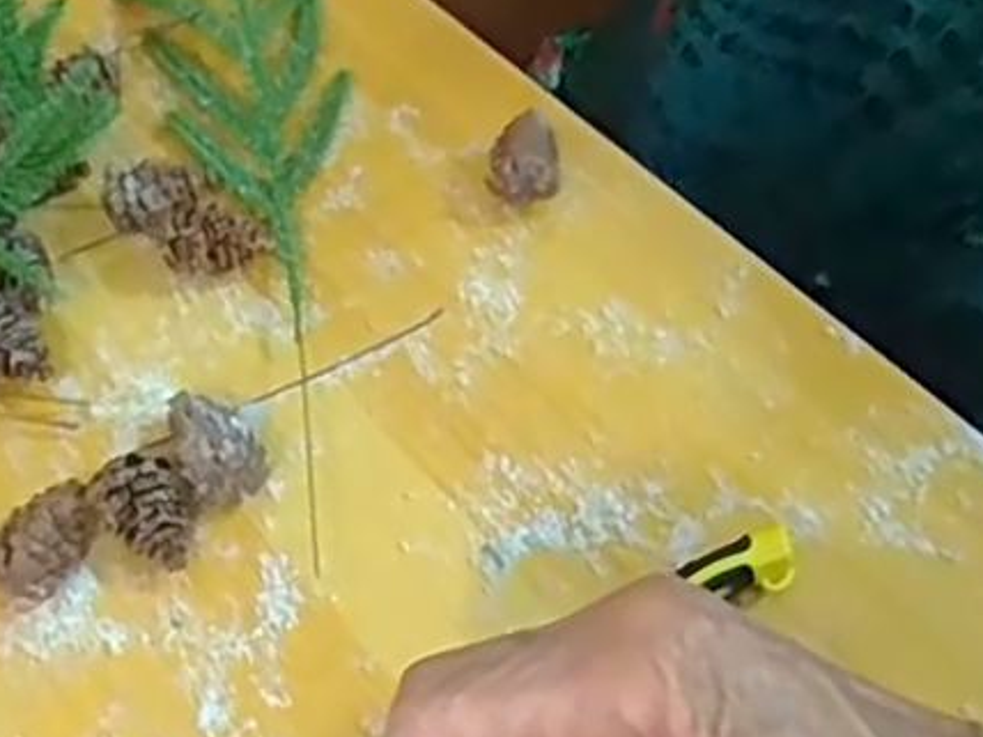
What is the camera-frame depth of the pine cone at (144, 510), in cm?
36.7
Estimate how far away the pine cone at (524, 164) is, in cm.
42.6
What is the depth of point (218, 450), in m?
0.363
